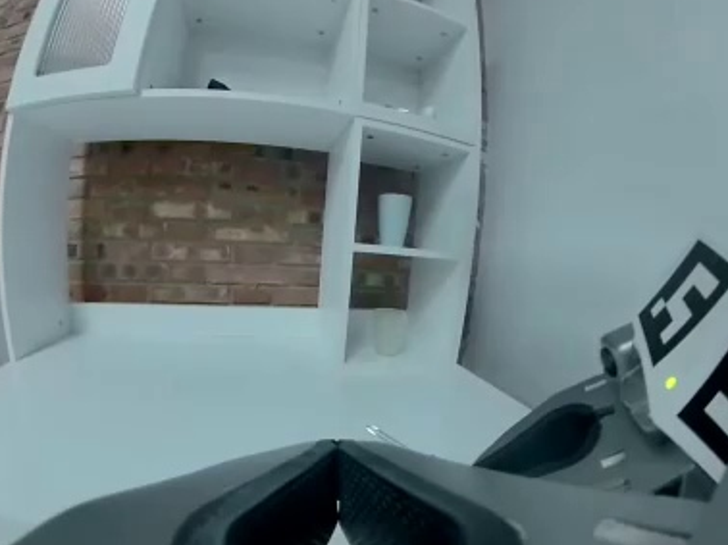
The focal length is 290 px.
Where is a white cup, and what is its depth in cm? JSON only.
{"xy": [395, 207], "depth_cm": 64.3}
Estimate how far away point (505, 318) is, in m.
0.912
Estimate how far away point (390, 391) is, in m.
0.503
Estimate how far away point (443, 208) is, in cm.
69.2
